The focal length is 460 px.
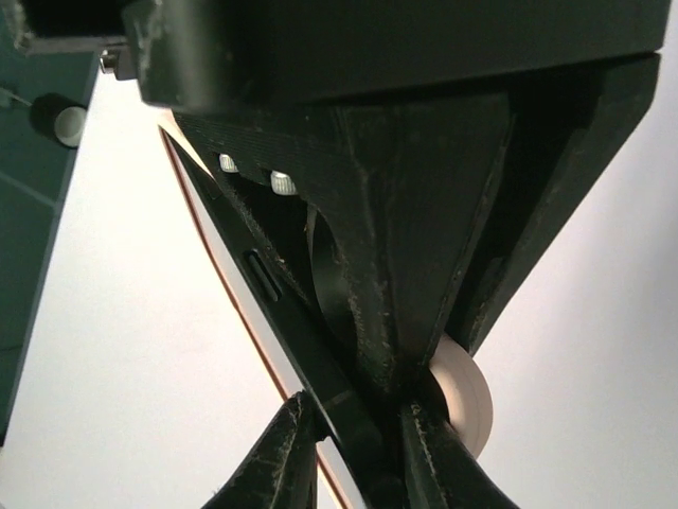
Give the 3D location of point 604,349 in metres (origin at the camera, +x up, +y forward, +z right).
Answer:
(-0.078, 0.369, 0.217)

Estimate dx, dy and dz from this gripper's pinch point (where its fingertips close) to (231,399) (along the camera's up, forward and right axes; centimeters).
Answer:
(-13.1, 43.2, -12.7)

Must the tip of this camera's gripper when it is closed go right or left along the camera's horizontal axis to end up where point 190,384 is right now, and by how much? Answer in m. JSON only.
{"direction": "left", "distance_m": 0.181}

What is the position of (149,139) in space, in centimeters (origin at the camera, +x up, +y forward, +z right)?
(14.0, 56.0, -23.0)

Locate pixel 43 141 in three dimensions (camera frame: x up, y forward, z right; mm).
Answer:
(449, 1827, -1173)

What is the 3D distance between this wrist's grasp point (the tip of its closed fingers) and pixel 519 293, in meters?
0.336

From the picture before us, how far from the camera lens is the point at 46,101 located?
1.497 meters

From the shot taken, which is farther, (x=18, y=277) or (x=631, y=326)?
(x=18, y=277)

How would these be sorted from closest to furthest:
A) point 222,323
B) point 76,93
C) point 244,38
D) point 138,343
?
point 244,38 < point 222,323 < point 138,343 < point 76,93

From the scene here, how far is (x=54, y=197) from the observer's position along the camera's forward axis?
6.004 ft

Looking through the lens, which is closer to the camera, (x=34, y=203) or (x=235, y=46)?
(x=235, y=46)

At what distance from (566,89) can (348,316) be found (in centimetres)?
5.5

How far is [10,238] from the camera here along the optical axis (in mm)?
1953

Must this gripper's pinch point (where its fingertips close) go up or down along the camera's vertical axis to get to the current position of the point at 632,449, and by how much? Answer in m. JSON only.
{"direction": "down", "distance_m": 0.123}

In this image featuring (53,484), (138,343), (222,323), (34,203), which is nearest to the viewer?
(222,323)

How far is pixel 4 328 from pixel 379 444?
2.489 m

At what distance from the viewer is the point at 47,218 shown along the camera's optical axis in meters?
1.973

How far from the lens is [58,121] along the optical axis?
4.827ft

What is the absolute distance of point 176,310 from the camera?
0.554m

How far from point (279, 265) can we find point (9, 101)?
230.2cm

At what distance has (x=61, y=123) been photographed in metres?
1.479

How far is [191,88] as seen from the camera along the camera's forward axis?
0.034 meters

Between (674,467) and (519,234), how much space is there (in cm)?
40.5

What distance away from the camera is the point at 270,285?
97mm

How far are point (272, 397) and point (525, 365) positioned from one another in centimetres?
26.6

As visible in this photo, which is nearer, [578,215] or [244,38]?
[244,38]

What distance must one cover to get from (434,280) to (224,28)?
1.53 inches
